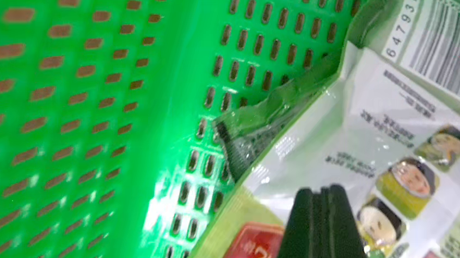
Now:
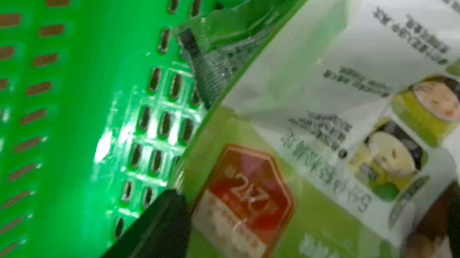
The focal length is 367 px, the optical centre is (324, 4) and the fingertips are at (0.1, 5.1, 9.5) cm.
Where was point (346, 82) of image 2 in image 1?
[342, 164]
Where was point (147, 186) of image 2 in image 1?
[185, 250]
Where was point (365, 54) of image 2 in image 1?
[355, 142]
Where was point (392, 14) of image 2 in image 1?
[373, 114]
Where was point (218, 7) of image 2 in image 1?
[243, 102]
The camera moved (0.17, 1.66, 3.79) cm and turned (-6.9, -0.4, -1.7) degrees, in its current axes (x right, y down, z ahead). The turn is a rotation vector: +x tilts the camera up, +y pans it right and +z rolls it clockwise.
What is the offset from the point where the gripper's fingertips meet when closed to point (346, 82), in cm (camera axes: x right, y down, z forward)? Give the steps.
In image 1: (342, 164)
Lens distortion: small, but non-square pixels can throw off triangulation
Depth ~ 8.2 cm
Right of the camera = (x - centre x) * depth / focal length = (346 - 324) * 8.2 / 367 = 0.5 cm
Down from the camera = (y - centre y) * depth / focal length = (82 - 4) * 8.2 / 367 = 1.7 cm
From the fingertips = (right, down, depth) - fingertips = (0.5, 1.7, 8.2) - (0.1, 5.1, 9.5) = (0.4, -3.4, -1.3) cm
Between the fingers? no
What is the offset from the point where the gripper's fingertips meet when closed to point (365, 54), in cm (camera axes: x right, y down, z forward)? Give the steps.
In image 1: (355, 142)
Lens distortion: small, but non-square pixels can throw off triangulation
Depth ~ 7.9 cm
Right of the camera = (x - centre x) * depth / focal length = (365 - 324) * 7.9 / 367 = 0.9 cm
Down from the camera = (y - centre y) * depth / focal length = (54 - 4) * 7.9 / 367 = 1.1 cm
From the fingertips = (right, down, depth) - fingertips = (0.9, 1.1, 7.9) - (0.1, 5.1, 9.5) = (0.8, -4.0, -1.6) cm
Between the fingers? no
